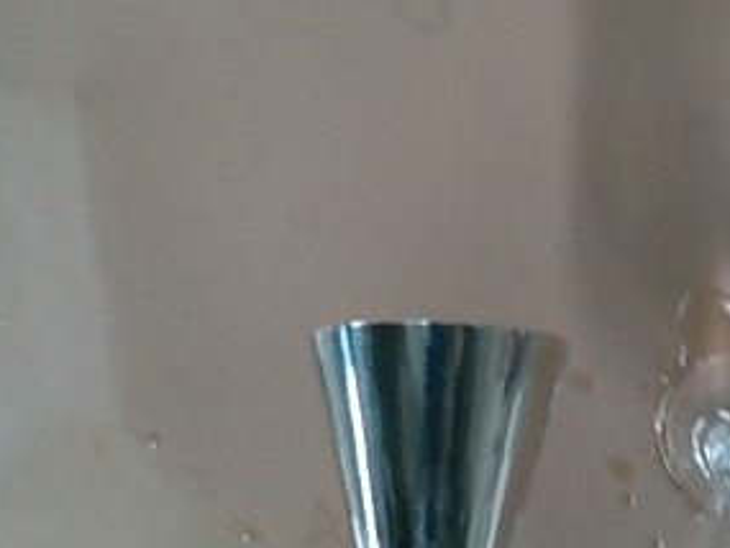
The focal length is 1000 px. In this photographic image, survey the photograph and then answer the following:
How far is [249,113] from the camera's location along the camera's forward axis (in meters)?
0.39

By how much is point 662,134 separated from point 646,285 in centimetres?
5.2

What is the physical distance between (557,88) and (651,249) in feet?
0.20

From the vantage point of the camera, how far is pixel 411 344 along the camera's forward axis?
0.471 feet

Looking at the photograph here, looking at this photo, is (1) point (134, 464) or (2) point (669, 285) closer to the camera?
(2) point (669, 285)

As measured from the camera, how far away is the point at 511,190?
34.3 centimetres

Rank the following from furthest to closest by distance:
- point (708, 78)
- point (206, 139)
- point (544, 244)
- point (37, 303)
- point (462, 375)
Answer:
point (37, 303), point (206, 139), point (544, 244), point (708, 78), point (462, 375)

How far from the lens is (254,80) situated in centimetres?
38.5

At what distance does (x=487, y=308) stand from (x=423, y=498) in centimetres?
22.6

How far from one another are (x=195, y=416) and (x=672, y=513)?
0.23m

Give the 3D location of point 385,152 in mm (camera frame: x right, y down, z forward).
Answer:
(8, -44, 365)

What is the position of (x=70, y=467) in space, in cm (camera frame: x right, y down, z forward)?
(-15.4, 10.3, 54.2)

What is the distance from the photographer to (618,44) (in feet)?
1.00

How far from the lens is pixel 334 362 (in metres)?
0.15

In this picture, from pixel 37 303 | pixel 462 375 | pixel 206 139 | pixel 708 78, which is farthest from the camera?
pixel 37 303

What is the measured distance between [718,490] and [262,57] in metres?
0.23

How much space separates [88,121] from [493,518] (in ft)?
1.11

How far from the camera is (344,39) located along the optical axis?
1.175ft

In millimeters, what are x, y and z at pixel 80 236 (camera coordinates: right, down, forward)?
(-127, -16, 470)

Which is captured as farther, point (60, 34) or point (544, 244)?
point (60, 34)

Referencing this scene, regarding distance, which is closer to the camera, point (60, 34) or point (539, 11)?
point (539, 11)

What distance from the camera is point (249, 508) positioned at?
477mm

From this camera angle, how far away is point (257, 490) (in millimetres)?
469
